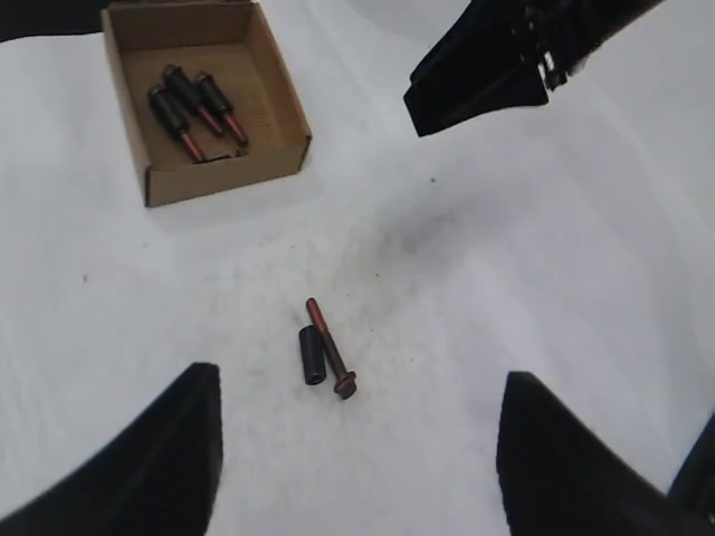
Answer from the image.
* **far object the point at (229, 281) vs the point at (400, 93):** point at (400, 93)
* **the point at (76, 35) z distance from camera (inches):** 19.9
* **the point at (229, 281) distance from the point at (76, 35) (inches):** 10.9
* **the point at (389, 317) z-depth (inches):** 18.0
* **the point at (460, 260) observed depth (inches):** 20.0
* **distance the point at (247, 65) to the point at (435, 341) (inches):** 12.1
* **the point at (435, 341) depth (inches):** 17.9
* **the point at (247, 65) range from camera (inches):** 20.5
